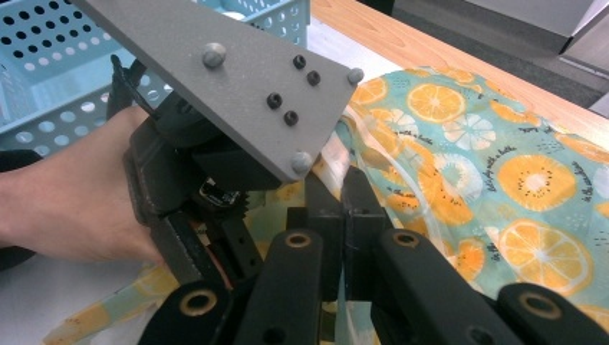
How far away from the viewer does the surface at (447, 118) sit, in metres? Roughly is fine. Approximately 0.28 metres.
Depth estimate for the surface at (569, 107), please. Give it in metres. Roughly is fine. 0.31 metres from the camera.
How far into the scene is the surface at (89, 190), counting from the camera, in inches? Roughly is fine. I'd say 6 inches.
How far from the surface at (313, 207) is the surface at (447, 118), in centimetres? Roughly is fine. Close to 24 centimetres.
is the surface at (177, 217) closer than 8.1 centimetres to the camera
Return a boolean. false
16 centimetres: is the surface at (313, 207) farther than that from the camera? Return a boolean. false
